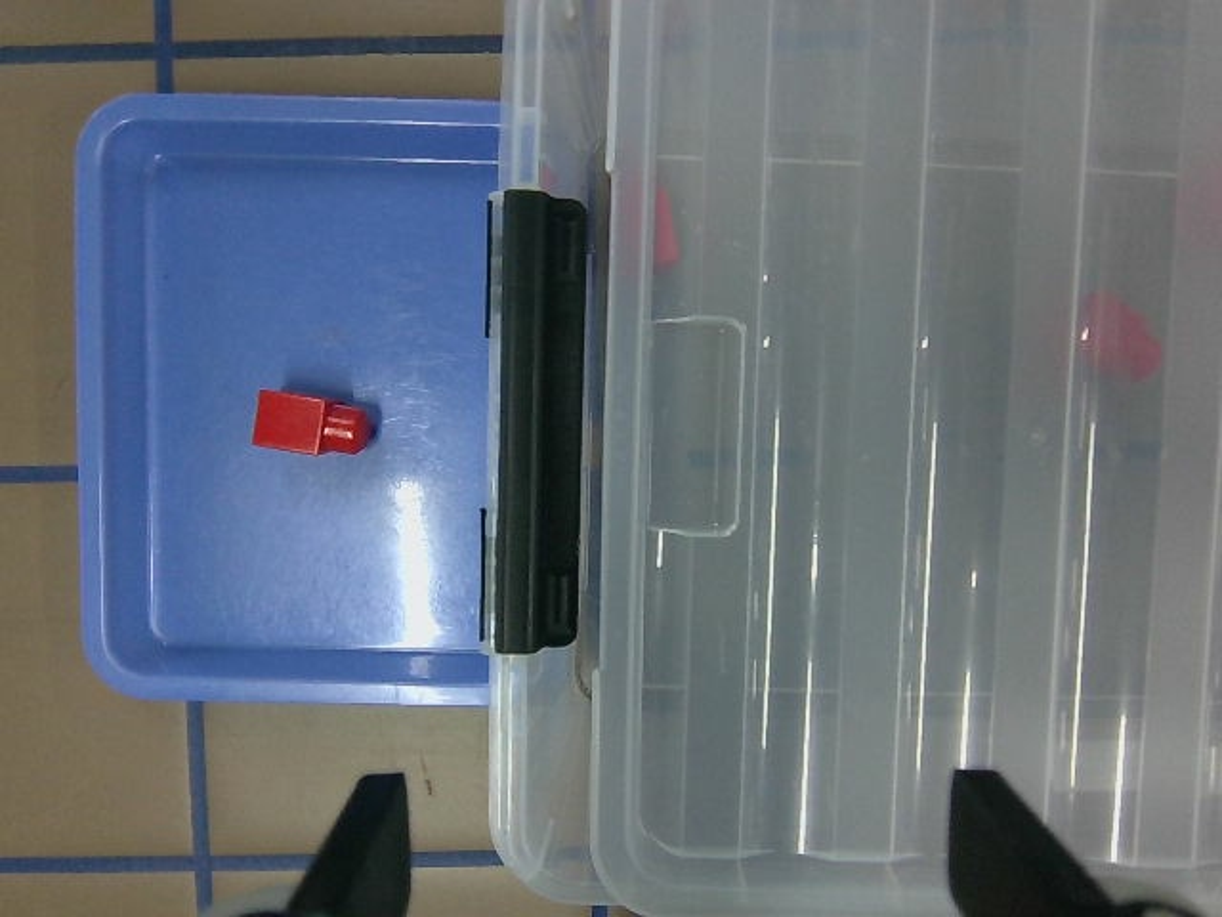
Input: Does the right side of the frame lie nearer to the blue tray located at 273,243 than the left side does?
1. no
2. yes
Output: 1
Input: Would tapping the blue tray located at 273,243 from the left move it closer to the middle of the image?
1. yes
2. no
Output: 1
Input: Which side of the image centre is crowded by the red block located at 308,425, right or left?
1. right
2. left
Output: 2
